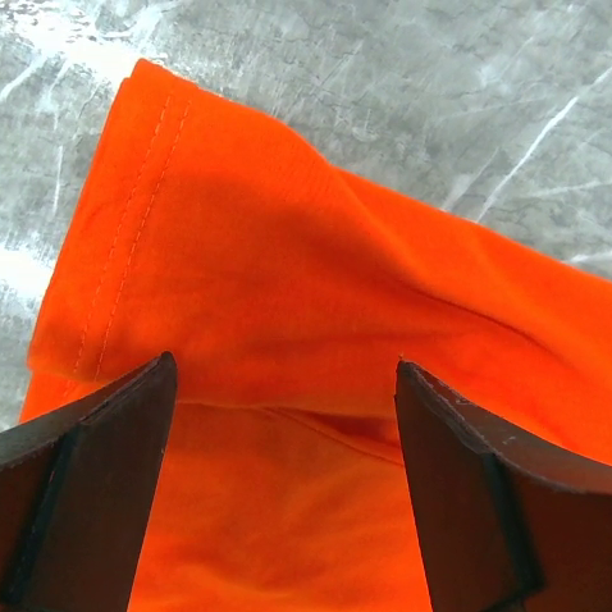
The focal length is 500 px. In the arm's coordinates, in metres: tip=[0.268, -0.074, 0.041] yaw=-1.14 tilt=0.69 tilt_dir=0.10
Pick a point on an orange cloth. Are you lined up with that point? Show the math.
Orange cloth: at (222, 249)
Spot straight below the gripper: (273, 352)
Offset right in the image ≈ -0.016 m
Offset up in the image ≈ 0.035 m
Image right, in the arm's axes = (cos(yaw), sin(yaw)) = (cos(-1.14), sin(-1.14)) = (0.418, -0.909)
Image up, in the arm's axes = (-sin(yaw), cos(yaw)) = (0.909, 0.418)
Move = offset right · image right + offset up · image up = -0.016 · (0.418, -0.909) + 0.035 · (0.909, 0.418) = (0.025, 0.029) m
Goal = tip + move = (0.268, -0.074) + (0.025, 0.029) = (0.293, -0.045) m
Length of the move = √(0.025² + 0.029²) = 0.038 m
Lined up (within 0.02 m)? 0.038 ≥ 0.02, so no
